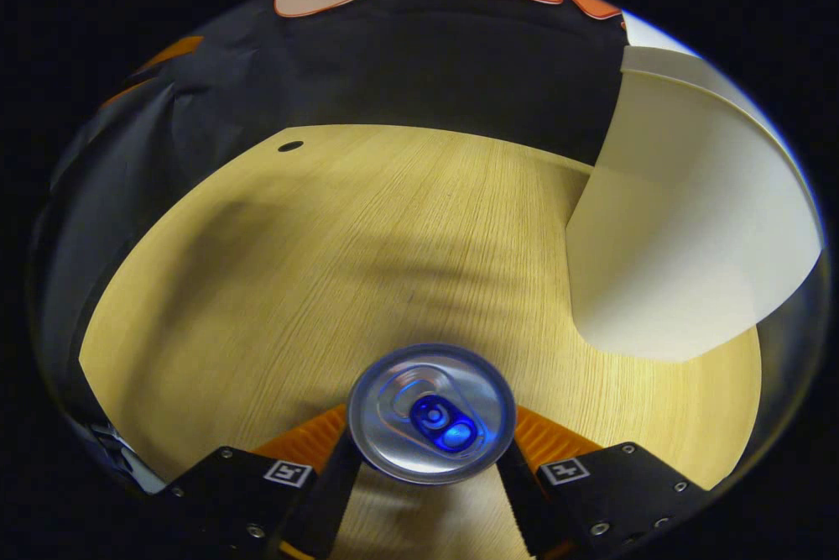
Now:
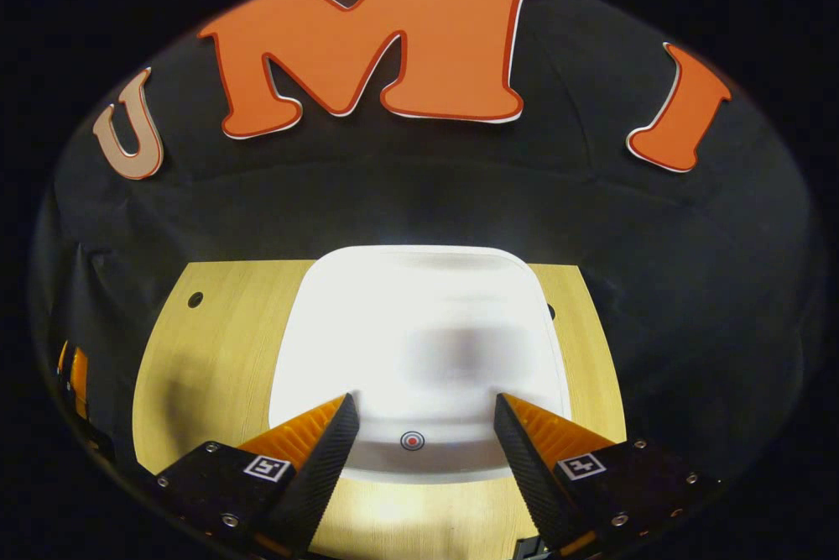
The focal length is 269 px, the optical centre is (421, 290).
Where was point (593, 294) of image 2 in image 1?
hidden
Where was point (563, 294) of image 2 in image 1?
hidden
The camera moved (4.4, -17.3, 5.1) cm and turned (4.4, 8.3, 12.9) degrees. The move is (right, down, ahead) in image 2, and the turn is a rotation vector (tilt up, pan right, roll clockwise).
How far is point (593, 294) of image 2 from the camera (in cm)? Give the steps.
Same point in image 1: hidden, so can't triangulate
Depth by eye: about 61.7 cm
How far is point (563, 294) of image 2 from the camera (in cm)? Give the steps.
Same point in image 1: hidden, so can't triangulate
Depth by eye: about 55.4 cm
